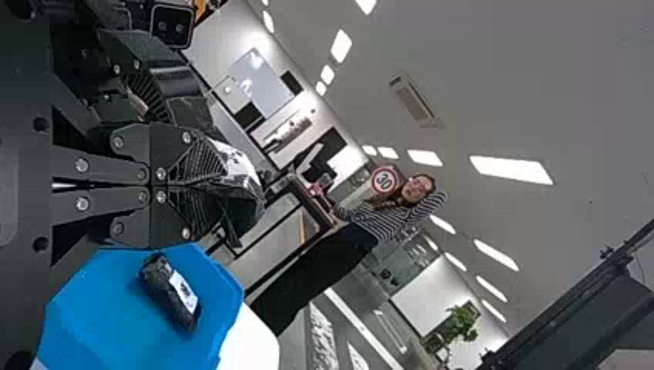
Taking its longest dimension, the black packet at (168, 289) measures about 4.9 inches.
